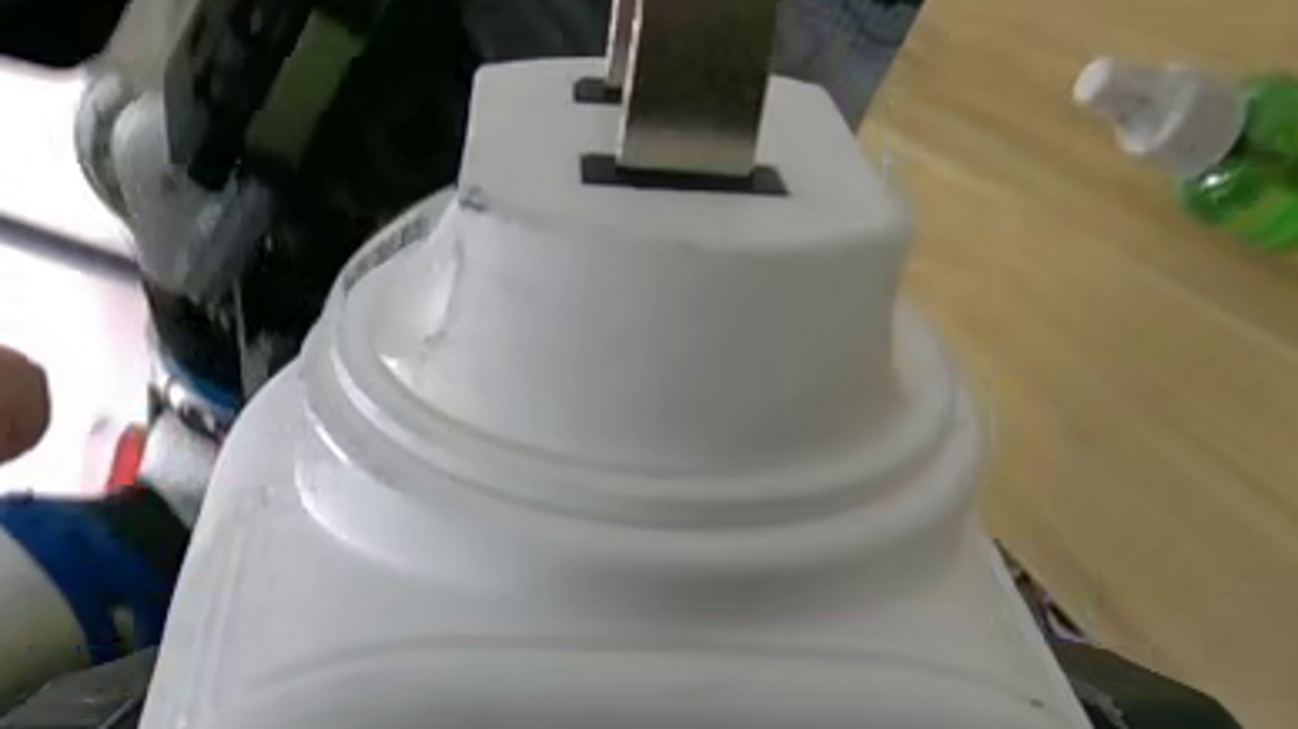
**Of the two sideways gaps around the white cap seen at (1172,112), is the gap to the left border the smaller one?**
no

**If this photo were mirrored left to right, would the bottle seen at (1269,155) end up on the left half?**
yes

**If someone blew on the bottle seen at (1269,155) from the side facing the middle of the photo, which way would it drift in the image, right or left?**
right

